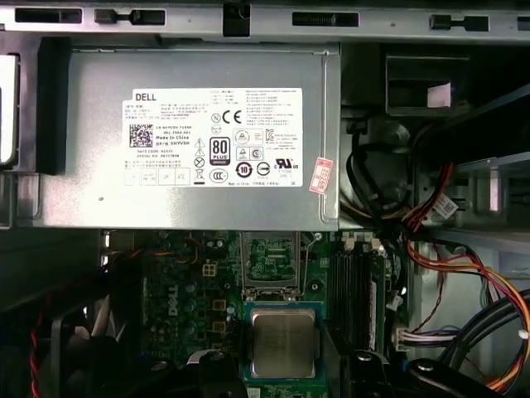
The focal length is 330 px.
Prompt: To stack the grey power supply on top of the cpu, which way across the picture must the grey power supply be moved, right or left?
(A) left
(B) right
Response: B

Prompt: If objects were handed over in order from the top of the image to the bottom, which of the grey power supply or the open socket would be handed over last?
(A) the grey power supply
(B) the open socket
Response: B

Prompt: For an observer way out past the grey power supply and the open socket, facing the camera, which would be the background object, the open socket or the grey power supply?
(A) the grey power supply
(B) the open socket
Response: A

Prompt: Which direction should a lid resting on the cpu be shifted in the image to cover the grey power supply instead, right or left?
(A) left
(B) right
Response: A

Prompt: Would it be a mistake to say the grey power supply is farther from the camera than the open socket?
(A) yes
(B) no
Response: A

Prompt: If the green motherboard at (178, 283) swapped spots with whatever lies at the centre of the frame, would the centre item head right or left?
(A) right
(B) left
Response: B

